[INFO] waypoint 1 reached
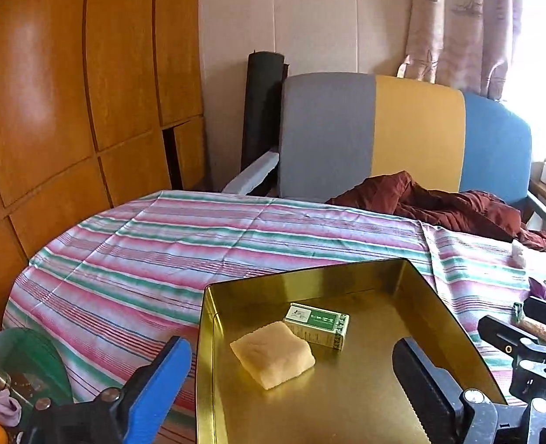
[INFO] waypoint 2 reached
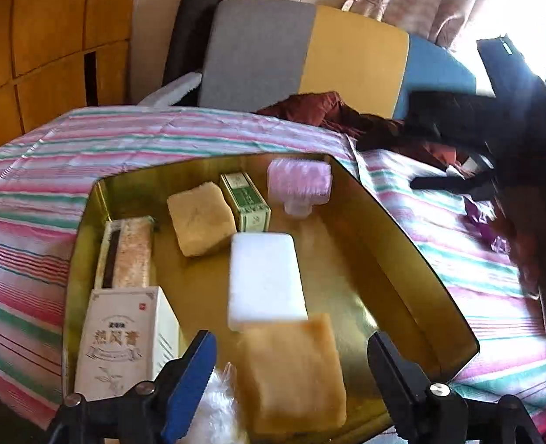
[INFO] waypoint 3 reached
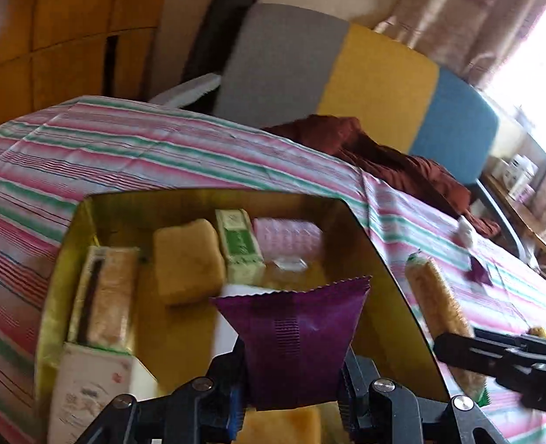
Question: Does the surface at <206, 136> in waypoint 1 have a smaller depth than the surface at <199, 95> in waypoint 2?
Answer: no

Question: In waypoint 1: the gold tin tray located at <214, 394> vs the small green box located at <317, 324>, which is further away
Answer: small green box

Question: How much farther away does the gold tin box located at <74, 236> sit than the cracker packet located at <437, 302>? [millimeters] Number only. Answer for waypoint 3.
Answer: 56

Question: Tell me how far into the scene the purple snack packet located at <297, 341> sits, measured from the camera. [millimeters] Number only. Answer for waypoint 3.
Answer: 75

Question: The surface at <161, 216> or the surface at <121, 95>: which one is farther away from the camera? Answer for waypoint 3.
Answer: surface at <121, 95>

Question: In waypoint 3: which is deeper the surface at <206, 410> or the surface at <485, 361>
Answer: surface at <485, 361>

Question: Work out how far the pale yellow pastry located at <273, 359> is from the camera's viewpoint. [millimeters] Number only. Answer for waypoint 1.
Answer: 238

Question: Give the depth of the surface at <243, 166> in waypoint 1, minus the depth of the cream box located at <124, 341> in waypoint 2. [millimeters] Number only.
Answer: 1151

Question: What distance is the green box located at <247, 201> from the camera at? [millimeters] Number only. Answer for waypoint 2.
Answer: 264

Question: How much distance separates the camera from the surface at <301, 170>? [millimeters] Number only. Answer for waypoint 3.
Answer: 433

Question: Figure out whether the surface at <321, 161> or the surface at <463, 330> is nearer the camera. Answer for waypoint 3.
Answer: surface at <463, 330>

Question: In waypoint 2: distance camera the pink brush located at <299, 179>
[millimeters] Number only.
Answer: 260

